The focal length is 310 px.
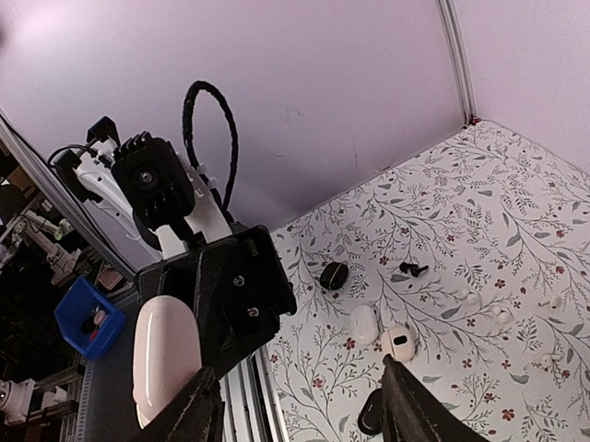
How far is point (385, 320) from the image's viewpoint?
0.453m

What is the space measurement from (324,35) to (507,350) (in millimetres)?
659

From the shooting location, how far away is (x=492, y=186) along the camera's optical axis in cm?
54.2

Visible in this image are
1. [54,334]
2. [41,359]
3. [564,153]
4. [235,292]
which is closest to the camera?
[235,292]

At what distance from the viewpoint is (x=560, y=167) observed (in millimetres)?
485

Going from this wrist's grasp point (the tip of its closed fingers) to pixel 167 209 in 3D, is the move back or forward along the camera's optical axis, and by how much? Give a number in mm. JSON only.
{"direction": "forward", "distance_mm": 80}

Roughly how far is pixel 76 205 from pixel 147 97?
322mm

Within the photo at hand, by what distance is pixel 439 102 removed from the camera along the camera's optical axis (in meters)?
0.733

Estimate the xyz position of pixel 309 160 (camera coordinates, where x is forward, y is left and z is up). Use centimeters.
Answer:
(74.3, -3.1, 14.0)

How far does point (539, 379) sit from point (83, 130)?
914 millimetres

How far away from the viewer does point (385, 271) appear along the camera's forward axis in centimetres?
52.1

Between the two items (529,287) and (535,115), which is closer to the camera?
(529,287)

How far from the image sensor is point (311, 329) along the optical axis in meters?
0.500

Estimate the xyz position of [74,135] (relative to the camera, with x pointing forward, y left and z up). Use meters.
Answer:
(0.561, 0.491, 0.185)

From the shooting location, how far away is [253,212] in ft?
2.570

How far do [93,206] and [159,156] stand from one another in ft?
2.147

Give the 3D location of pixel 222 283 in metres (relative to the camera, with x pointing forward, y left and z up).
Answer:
(0.159, 0.038, -0.033)

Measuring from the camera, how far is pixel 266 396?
437 millimetres

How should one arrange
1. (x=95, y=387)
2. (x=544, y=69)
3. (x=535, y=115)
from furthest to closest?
(x=95, y=387) → (x=535, y=115) → (x=544, y=69)

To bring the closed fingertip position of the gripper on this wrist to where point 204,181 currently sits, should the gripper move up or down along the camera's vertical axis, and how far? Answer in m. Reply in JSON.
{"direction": "up", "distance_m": 0.077}

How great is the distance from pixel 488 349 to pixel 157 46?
2.512 feet

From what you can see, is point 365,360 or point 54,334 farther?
point 54,334

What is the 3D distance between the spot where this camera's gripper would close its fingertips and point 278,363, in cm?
42.4

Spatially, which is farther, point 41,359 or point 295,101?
point 41,359

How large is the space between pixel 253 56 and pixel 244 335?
0.575 meters

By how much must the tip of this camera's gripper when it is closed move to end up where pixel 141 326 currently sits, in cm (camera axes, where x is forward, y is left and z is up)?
(0.3, 5.5, 1.5)

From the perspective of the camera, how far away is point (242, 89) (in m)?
0.616
